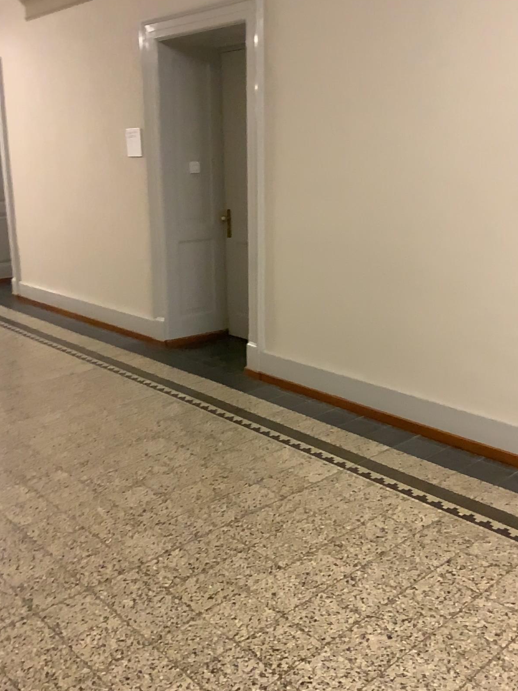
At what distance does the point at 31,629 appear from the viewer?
7.64 feet

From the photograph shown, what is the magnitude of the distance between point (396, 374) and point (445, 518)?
118 cm

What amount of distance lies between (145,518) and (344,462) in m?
1.09

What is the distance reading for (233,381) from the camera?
478cm

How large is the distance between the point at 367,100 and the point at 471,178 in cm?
81

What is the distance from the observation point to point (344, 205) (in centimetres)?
408

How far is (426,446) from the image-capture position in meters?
3.72

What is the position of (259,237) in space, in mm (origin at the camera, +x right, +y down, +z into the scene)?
(6, -726, 4636)

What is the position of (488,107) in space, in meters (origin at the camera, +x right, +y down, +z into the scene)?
(1.11, -1.15, 3.30)

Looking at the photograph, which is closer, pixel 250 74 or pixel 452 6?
pixel 452 6

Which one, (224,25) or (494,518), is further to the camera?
(224,25)

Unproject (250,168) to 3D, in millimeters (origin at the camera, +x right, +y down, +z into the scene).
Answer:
(-59, -1177, 4591)

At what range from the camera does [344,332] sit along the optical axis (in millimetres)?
4265

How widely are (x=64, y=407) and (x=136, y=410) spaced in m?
0.46

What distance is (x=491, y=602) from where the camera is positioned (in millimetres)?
2421

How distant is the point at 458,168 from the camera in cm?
348

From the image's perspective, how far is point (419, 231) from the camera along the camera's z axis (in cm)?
372

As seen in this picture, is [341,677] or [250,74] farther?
[250,74]

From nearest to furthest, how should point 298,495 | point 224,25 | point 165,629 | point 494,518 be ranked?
point 165,629 < point 494,518 < point 298,495 < point 224,25

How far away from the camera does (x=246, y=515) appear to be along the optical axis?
121 inches

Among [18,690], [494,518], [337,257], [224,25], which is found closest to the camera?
[18,690]

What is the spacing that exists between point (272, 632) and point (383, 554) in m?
0.64

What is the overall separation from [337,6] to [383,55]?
460 millimetres
